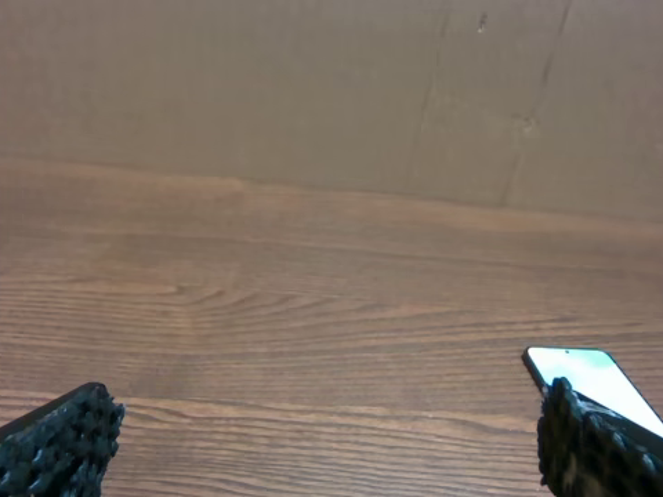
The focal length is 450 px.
Query: L/R offset to the phone at (586, 366) from the tips?
Result: 8.0 in right
Query: Would a 10 in advance of the TCP along its approach vector fall short of the phone at (586, 366)? Answer yes or no.
Result: No
